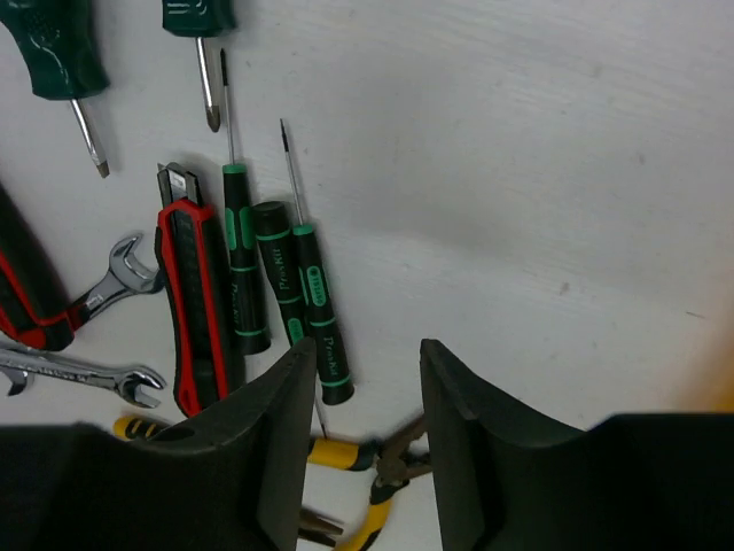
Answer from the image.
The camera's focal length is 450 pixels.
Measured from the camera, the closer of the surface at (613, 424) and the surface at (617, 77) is the surface at (613, 424).
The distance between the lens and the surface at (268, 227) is 21.0 cm.
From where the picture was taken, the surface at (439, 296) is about 22.7 cm away.
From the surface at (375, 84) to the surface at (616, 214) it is 12.0 cm.
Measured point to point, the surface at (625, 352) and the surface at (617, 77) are 13.0 cm apart.
